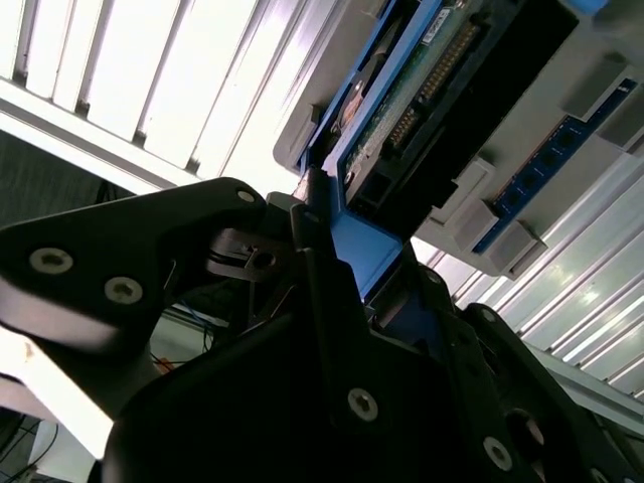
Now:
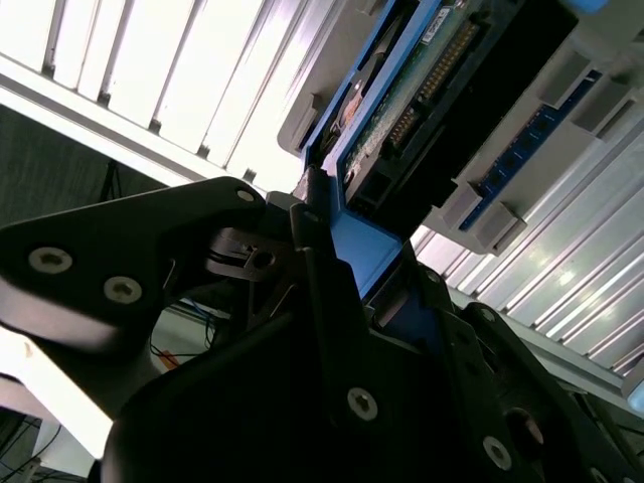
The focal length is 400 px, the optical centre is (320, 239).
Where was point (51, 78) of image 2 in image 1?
[24, 87]
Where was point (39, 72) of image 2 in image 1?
[10, 80]
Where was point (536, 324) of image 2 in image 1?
[552, 348]
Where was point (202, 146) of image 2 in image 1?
[192, 160]
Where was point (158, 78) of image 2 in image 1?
[142, 87]
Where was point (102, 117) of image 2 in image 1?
[80, 129]
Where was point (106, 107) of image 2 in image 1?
[85, 118]
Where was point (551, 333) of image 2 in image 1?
[568, 357]
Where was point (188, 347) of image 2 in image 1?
[187, 354]
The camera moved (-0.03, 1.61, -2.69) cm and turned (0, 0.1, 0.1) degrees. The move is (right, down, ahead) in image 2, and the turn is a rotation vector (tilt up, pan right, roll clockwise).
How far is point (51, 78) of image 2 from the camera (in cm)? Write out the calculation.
Same point in image 1: (24, 87)
Lens distortion: small
With the camera's turn undone = (24, 87) rotated by (0, -0.1, -0.1) degrees = (23, 87)
Disparity in x = 23 - 51 = -28 px
Pixels from centre = 23 - 320 = -297 px
Depth = (focal length * move right - pixels from centre * move ahead) / disparity = (400 * (-0.03) - (-297) * (-2.69)) / (-28) = (-12 - 798.93) / (-28) = -810.93 / (-28) = 29.0 cm
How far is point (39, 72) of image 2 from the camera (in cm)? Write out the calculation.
Same point in image 1: (10, 80)
Lens distortion: small
With the camera's turn undone = (10, 80) rotated by (0, -0.1, -0.1) degrees = (9, 80)
Disparity in x = 9 - 39 = -30 px
Pixels from centre = 9 - 320 = -311 px
Depth = (focal length * move right - pixels from centre * move ahead) / disparity = (400 * (-0.03) - (-311) * (-2.69)) / (-30) = (-12 - 836.59) / (-30) = -848.59 / (-30) = 28.3 cm
